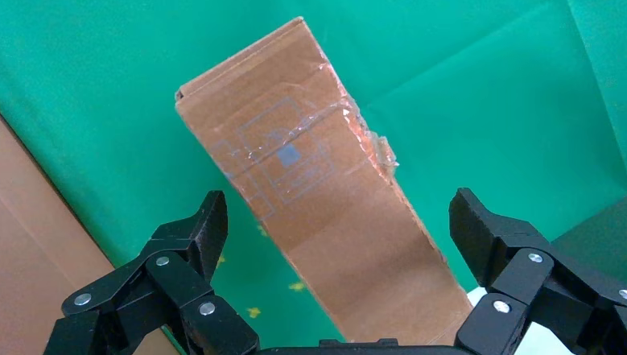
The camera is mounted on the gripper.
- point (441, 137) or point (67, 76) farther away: Point (441, 137)
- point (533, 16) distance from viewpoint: 379 millimeters
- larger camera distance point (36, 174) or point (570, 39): Point (570, 39)
